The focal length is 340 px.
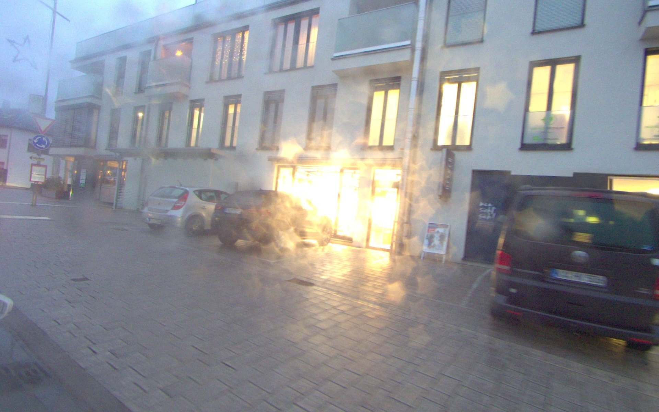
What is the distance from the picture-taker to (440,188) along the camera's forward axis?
34.3ft

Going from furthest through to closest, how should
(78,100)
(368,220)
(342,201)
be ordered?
(78,100), (342,201), (368,220)

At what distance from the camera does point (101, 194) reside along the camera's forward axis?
2137cm

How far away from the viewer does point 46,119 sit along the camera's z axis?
14.5 m

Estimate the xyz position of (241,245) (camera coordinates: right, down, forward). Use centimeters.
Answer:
(-233, 77, 884)

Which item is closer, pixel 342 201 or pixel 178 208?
pixel 178 208

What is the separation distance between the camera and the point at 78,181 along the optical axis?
22.5 metres

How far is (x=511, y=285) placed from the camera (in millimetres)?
4385

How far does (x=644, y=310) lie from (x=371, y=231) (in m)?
8.48

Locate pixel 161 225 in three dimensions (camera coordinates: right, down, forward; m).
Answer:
(-4.84, 0.29, 9.65)

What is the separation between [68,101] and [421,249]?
82.0ft

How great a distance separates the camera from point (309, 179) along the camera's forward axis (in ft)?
44.2

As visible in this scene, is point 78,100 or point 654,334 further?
point 78,100

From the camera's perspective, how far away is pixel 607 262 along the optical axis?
390 cm

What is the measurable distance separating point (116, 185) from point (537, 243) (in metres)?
18.8

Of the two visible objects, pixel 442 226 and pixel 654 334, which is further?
pixel 442 226

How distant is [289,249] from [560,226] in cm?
655

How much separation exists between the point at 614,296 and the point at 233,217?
7.11 meters

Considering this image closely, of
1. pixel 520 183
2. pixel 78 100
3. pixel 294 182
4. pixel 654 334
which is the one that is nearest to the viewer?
pixel 654 334

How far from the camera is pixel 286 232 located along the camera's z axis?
28.7ft

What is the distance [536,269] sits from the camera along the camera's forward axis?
13.9ft

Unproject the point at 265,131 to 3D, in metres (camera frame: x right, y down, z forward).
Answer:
(-2.88, -3.52, 14.80)

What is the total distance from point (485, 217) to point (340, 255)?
4.63 metres
